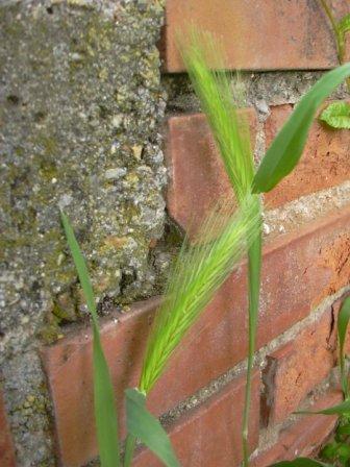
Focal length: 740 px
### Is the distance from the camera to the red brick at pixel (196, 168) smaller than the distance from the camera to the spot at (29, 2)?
No

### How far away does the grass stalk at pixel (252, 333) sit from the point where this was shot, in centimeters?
41.9 cm

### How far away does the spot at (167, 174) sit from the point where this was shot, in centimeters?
40.8 cm

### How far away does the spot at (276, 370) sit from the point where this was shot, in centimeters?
52.2 cm

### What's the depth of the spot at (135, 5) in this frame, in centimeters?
37.7 cm

